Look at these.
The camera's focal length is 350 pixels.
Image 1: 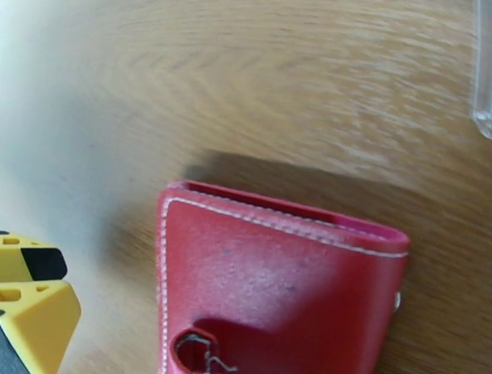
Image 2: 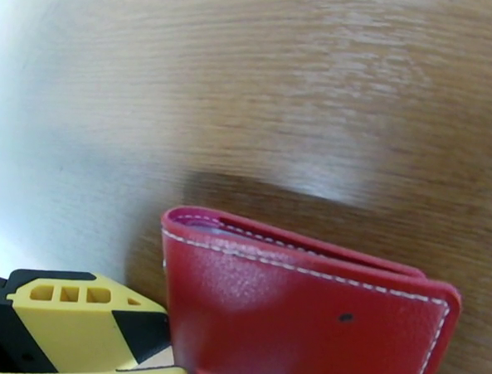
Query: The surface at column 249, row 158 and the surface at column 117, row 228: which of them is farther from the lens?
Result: The surface at column 117, row 228
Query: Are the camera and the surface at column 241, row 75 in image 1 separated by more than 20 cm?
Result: Nope
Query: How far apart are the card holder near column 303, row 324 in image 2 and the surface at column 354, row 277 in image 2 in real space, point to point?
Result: About 1.7 cm
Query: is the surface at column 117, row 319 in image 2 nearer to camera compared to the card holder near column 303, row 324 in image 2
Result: Nope
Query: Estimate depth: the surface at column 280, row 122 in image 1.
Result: About 9.9 cm
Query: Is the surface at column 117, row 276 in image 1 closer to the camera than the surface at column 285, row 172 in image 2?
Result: Nope
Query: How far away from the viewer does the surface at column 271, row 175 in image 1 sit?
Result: About 10.1 cm
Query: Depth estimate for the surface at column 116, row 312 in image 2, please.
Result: About 11.1 cm
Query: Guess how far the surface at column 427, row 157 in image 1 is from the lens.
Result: About 7.6 cm
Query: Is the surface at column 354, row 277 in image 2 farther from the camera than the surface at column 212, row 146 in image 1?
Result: Nope
